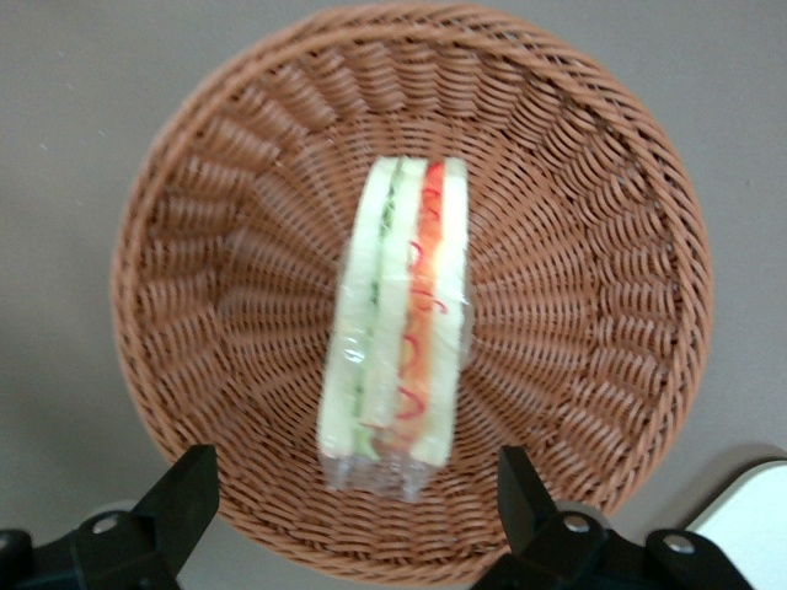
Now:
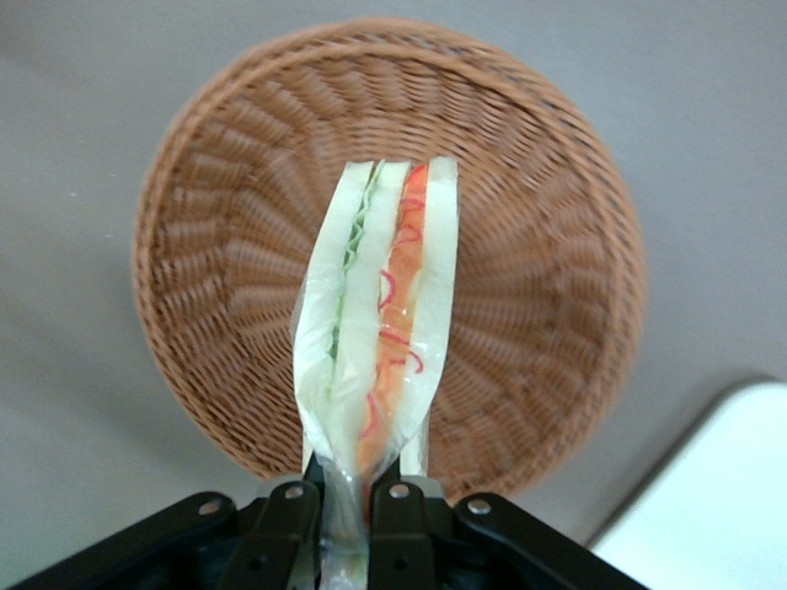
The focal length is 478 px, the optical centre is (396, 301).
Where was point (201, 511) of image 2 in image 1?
on the gripper
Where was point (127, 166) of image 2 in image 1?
[122, 126]
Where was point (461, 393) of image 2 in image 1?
[474, 438]
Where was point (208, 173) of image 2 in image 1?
[233, 147]
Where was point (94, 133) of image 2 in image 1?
[88, 80]
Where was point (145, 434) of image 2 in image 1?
[74, 452]
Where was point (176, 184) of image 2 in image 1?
[194, 151]
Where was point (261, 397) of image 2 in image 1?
[239, 421]
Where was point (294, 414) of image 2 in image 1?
[275, 446]
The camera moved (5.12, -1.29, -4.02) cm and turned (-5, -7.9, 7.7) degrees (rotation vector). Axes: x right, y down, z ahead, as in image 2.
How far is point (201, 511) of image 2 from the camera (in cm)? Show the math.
In image 1: it moves with the camera, so can't triangulate
Depth: about 10.6 cm
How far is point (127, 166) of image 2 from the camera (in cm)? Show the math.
In image 1: (122, 126)
Lens distortion: small
Without the rotation = (122, 126) rotated by (5, 7.9, -7.7) degrees = (174, 124)
Shift in x = 174 - 127 = 47 px
Pixels from centre = 174 - 396 = -222 px
Depth = (focal length * move right - pixels from centre * move ahead) / shift = (478 * 5.12 - (-222) * (-4.02)) / 47 = (2447.36 - 892.44) / 47 = 1554.92 / 47 = 33.1 cm
